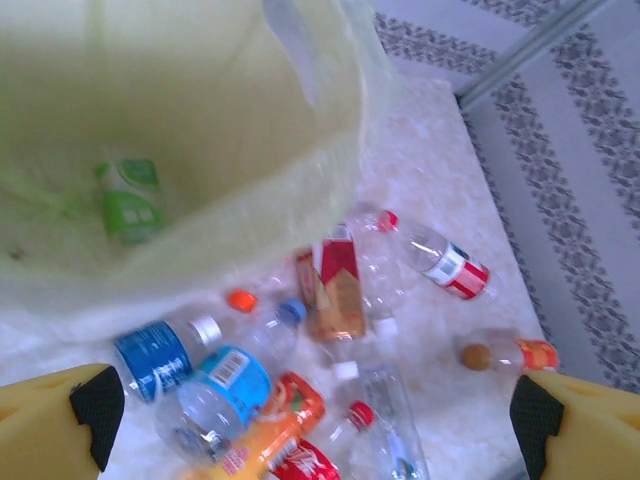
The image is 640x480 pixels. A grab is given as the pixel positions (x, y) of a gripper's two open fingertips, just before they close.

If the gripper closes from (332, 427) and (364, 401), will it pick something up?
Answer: No

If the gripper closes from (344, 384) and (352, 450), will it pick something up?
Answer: Yes

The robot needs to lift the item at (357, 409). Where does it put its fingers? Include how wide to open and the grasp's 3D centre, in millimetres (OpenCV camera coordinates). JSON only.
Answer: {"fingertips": [[338, 387], [362, 444]], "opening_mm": 70, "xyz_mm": [43, 203, 460]}

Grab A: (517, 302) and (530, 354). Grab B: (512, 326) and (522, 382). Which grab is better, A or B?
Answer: B

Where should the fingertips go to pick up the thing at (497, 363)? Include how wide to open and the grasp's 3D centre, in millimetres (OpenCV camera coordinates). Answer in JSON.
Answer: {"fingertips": [[504, 334], [513, 380]], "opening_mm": 70, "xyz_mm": [303, 176, 604]}

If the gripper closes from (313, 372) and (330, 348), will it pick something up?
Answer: No

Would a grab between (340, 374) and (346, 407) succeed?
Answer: No

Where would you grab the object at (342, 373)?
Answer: [[332, 355], [337, 387]]

